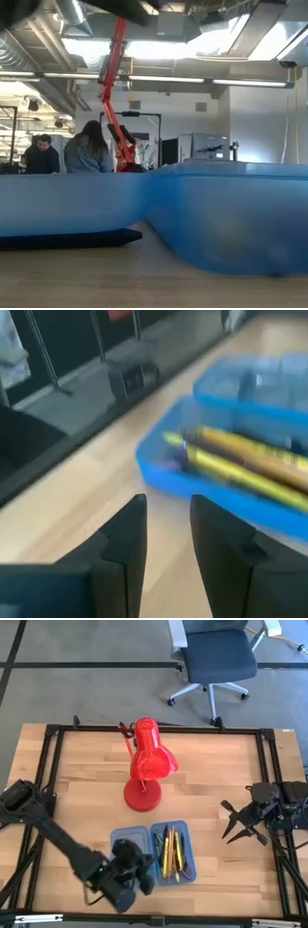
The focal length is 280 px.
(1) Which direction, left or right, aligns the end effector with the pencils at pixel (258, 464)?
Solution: Easy: right.
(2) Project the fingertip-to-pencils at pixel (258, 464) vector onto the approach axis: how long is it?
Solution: The pencils at pixel (258, 464): 16.0 cm.
